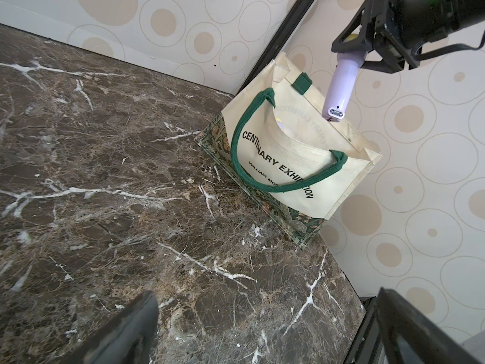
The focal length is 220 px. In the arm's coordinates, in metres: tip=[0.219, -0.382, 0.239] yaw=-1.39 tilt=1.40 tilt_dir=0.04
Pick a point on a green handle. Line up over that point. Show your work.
Green handle: at (241, 124)
Spot straight below the gripper: below the picture
Error right in the picture ≈ 0.009 m
Error up in the picture ≈ 0.288 m
Picture right, in the arm's axes = (cos(yaw), sin(yaw)) = (cos(-1.39), sin(-1.39)) = (0.180, -0.984)
Picture up, in the arm's axes = (-sin(yaw), cos(yaw)) = (0.984, 0.180)
Move = error right * picture right + error up * picture up = 0.009 * (0.180, -0.984) + 0.288 * (0.984, 0.180) = (0.285, 0.043) m
Goal = tip + move = (0.219, -0.382) + (0.285, 0.043) = (0.504, -0.339) m
Length of the move = sqrt(0.285^2 + 0.043^2) = 0.288 m
Already lined up (within 0.02 m)? 0.288 >= 0.02, so no
